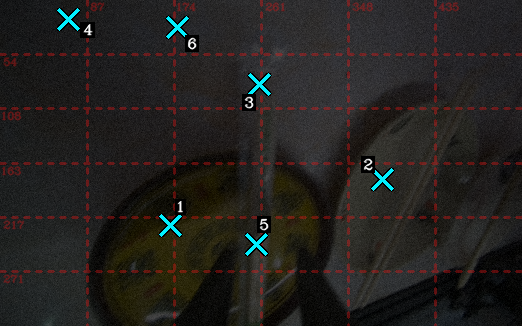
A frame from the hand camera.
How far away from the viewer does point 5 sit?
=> About 10.9 centimetres.
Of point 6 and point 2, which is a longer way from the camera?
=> That would be point 2.
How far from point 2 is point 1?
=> Around 16.7 centimetres.
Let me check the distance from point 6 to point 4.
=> About 4.1 centimetres, straight-line.
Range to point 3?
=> Approximately 10.5 centimetres.
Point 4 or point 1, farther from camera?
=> Point 1, by depth.
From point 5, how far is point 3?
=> Looks like 8.8 centimetres.
